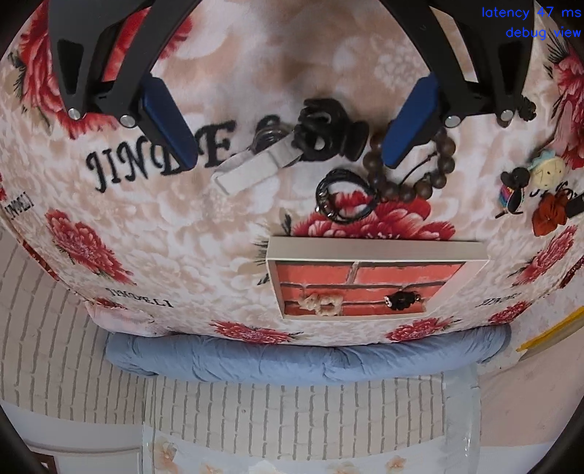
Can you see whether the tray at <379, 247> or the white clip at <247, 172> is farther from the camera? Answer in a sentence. Between the white clip at <247, 172> and the tray at <379, 247>, the one that lies farther from the camera is the tray.
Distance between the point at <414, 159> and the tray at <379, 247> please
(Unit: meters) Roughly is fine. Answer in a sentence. The estimated distance from the tray at <379, 247> to the point at <414, 159> is 0.12 meters.
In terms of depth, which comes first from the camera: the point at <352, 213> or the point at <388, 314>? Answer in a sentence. Of the point at <352, 213> and the point at <388, 314>, the lower depth value goes to the point at <352, 213>.
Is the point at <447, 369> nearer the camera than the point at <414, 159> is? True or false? False
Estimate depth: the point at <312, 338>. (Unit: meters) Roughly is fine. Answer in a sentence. From where the picture was taken, the point at <312, 338> is about 0.69 meters away.
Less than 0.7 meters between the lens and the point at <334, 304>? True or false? True
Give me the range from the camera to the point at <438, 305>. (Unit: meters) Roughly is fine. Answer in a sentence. From the viewpoint of this photo, the point at <438, 305> is 0.38 meters away.
